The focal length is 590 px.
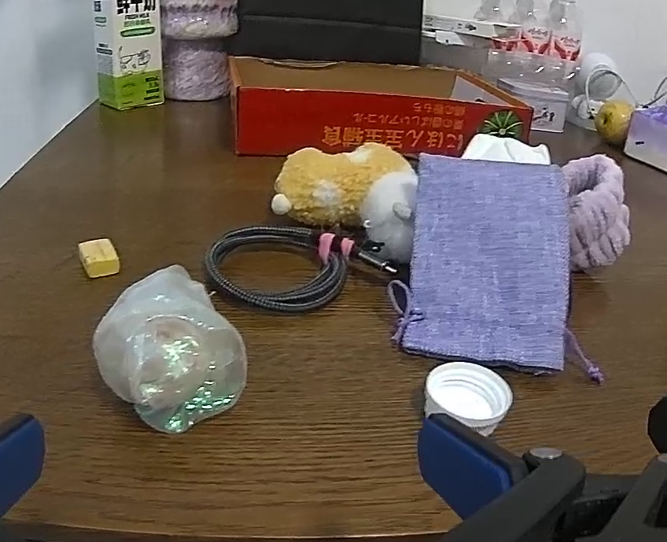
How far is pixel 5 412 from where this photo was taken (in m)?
0.238

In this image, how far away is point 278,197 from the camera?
1.383 ft

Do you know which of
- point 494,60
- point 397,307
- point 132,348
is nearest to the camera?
point 132,348

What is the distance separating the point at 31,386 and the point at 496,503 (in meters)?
0.246

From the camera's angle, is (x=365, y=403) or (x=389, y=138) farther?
(x=389, y=138)

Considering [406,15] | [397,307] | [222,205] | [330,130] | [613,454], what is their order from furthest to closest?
[406,15] → [330,130] → [222,205] → [397,307] → [613,454]

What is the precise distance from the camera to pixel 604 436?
27.0 centimetres

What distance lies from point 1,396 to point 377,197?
271 millimetres

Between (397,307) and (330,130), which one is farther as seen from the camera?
(330,130)

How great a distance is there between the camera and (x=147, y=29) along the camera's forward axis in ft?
2.357

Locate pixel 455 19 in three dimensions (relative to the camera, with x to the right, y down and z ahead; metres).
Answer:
(0.188, -0.361, 0.788)

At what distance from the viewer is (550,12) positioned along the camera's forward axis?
0.885 metres

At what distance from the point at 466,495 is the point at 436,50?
2.630ft

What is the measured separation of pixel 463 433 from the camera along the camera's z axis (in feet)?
0.415

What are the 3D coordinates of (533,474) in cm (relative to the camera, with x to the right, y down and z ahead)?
(3.6, 3.4, 9.3)

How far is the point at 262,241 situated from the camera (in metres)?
0.396

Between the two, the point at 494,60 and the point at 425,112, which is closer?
the point at 425,112

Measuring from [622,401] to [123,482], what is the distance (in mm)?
261

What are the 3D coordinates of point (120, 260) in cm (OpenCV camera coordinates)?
(-14.2, -0.7, 37.7)

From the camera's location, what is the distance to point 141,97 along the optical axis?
755mm

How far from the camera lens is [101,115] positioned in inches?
28.23

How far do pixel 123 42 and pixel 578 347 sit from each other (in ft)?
2.179

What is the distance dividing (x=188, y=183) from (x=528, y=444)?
37.1 centimetres
